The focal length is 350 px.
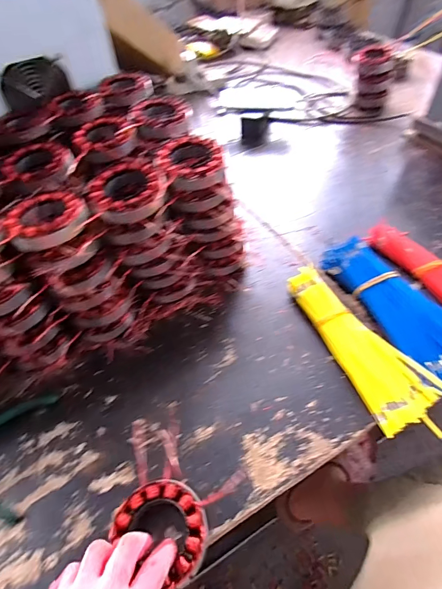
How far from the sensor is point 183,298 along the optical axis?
0.541 meters

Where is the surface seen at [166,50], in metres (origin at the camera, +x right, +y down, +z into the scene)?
(-0.138, -0.624, 0.906)

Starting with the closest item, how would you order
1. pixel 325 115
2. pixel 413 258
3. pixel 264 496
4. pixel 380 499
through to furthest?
pixel 264 496, pixel 380 499, pixel 413 258, pixel 325 115

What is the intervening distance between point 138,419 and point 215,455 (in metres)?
0.102

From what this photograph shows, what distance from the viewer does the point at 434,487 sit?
45.5 cm

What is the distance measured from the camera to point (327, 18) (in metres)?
1.213

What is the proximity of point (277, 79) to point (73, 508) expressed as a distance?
1.149 meters

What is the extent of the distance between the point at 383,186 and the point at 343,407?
0.489 m

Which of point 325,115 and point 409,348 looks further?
point 325,115

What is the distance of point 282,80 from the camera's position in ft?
3.433

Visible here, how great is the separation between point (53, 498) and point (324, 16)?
1.538 m

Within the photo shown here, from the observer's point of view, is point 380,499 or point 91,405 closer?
point 91,405

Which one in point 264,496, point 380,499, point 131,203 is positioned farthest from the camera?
point 380,499

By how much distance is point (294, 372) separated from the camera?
0.452 m

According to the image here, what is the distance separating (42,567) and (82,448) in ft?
0.365

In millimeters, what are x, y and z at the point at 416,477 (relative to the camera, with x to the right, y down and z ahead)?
(284, 267, 514)

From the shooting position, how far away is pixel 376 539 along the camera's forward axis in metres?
0.409

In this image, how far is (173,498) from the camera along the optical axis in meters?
0.343

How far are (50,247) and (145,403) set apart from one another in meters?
0.218

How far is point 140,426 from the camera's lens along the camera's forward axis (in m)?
0.418

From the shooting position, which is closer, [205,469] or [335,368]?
[205,469]

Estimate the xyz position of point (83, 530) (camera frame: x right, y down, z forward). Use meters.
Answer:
(-0.139, 0.238, 0.357)

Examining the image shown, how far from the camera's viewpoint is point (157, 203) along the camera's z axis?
40.5cm
